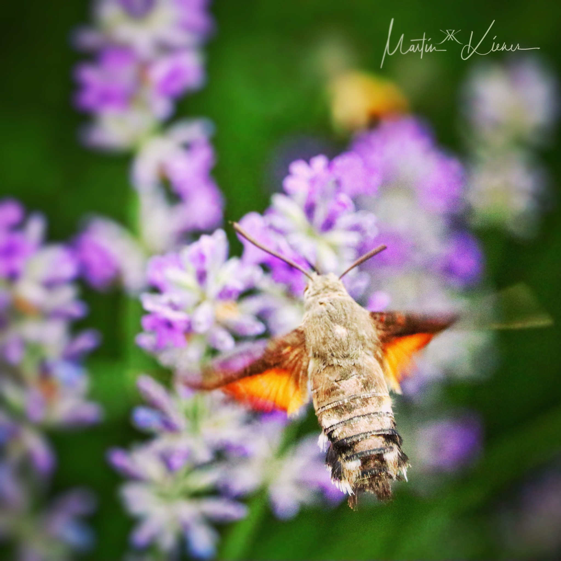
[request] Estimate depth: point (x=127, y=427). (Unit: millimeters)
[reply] 170 mm
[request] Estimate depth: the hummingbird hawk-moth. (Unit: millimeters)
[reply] 133 mm
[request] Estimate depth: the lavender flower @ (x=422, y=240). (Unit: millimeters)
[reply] 167 mm
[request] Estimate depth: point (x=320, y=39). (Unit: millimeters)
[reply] 208 mm
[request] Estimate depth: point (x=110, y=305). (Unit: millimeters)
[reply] 176 mm
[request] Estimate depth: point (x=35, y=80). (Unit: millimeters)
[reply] 194 mm
